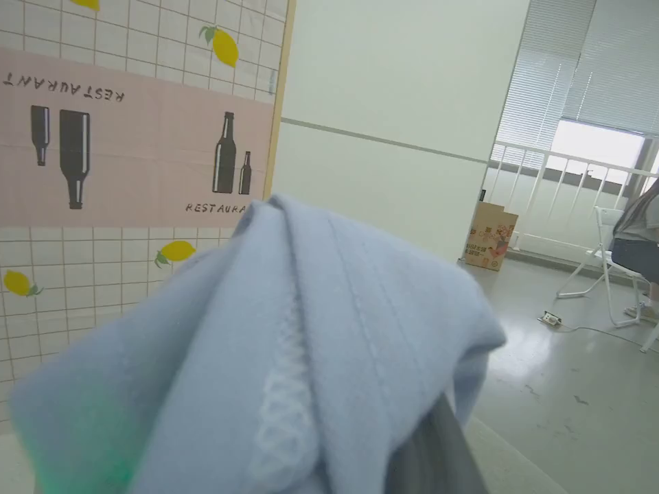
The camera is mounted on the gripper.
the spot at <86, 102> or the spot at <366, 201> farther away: The spot at <366, 201>
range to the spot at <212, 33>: 0.660 m
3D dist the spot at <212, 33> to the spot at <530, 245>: 3.748 m
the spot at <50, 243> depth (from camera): 0.665 m
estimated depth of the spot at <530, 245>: 3.510 m
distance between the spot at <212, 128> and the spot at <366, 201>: 0.636 m
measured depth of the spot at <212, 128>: 0.726 m
